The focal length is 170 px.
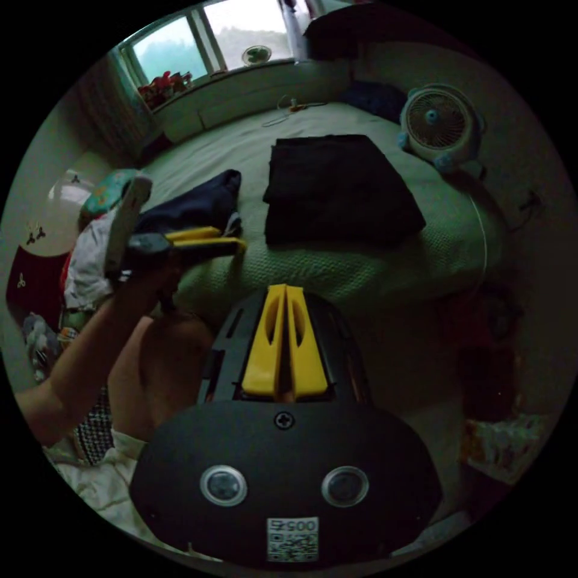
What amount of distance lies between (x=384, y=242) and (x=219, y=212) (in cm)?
35.9

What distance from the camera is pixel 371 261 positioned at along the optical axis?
0.271 m

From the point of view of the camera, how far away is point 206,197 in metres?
0.362

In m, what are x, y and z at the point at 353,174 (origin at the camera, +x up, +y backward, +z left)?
(0.253, -0.296, -0.132)

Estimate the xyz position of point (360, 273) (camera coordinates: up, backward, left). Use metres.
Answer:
(0.035, -0.276, -0.119)

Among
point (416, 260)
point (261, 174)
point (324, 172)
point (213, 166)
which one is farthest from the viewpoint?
point (213, 166)

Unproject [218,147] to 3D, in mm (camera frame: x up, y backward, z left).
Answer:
(724, -609, 363)

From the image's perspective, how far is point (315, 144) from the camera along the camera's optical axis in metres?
0.367

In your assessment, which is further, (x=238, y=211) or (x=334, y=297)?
(x=238, y=211)

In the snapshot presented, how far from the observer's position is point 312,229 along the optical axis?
283 mm

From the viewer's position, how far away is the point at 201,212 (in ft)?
1.172

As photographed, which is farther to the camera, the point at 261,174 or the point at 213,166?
the point at 213,166

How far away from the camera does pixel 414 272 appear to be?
26.3 centimetres

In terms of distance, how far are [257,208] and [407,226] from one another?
30.9 centimetres

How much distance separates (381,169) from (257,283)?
1.216 feet

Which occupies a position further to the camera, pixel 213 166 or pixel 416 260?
pixel 213 166

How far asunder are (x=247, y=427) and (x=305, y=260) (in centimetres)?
26.8

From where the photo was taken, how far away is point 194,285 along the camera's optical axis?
0.317 metres

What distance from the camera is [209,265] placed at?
0.317m

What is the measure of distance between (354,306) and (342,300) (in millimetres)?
29

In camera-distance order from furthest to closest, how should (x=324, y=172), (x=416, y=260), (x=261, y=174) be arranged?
(x=261, y=174) > (x=324, y=172) > (x=416, y=260)

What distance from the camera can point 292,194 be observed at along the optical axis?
296 mm

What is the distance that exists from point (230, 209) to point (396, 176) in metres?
0.382
